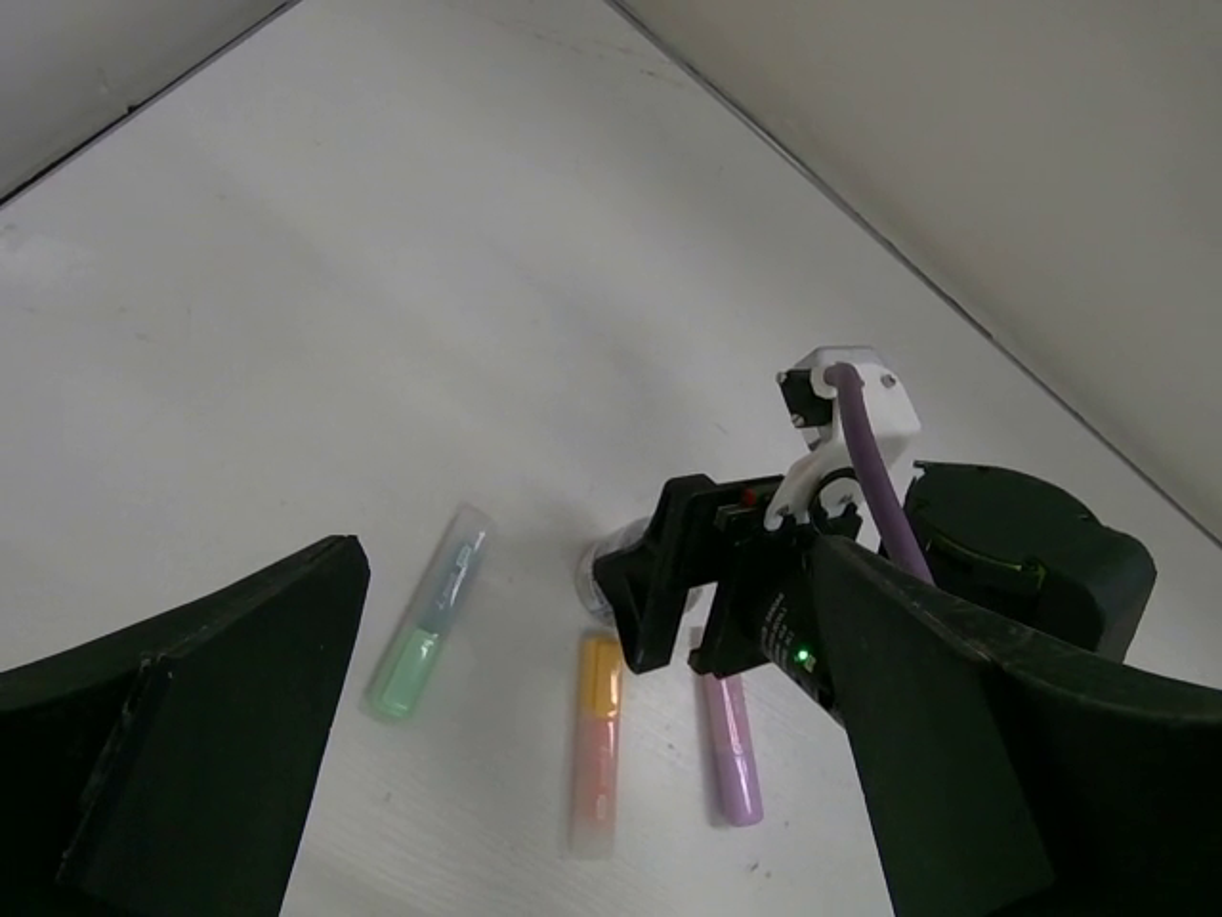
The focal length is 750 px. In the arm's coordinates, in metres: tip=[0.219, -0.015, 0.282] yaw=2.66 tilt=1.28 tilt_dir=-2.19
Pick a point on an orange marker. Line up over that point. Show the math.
Orange marker: at (596, 755)
Where the gripper would land: (384, 673)
Error right in the image ~ 0.117 m
Error up in the image ~ -0.039 m
Image right, in the arm's axes = (cos(yaw), sin(yaw)) = (cos(2.66), sin(2.66)) = (-0.886, 0.463)
Image up, in the arm's axes = (-sin(yaw), cos(yaw)) = (-0.463, -0.886)
Move = error right * image right + error up * image up = 0.117 * (-0.886, 0.463) + (-0.039) * (-0.463, -0.886) = (-0.086, 0.089) m
New position = tip + move = (0.219, -0.015) + (-0.086, 0.089) = (0.133, 0.074) m
Length of the move = sqrt((-0.086)**2 + 0.089**2) = 0.124 m
Lined up to begin with (within 0.02 m)? 0.124 >= 0.02, so no
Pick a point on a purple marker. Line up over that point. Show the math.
Purple marker: at (722, 692)
Where the gripper would land: (384, 673)
Error right in the image ~ 0.201 m
Error up in the image ~ -0.003 m
Image right, in the arm's axes = (cos(yaw), sin(yaw)) = (cos(2.66), sin(2.66)) = (-0.886, 0.463)
Image up, in the arm's axes = (-sin(yaw), cos(yaw)) = (-0.463, -0.886)
Move = error right * image right + error up * image up = 0.201 * (-0.886, 0.463) + (-0.003) * (-0.463, -0.886) = (-0.177, 0.096) m
New position = tip + move = (0.219, -0.015) + (-0.177, 0.096) = (0.042, 0.081) m
Length of the move = sqrt((-0.177)**2 + 0.096**2) = 0.201 m
Lined up to begin with (within 0.02 m)? 0.201 >= 0.02, so no
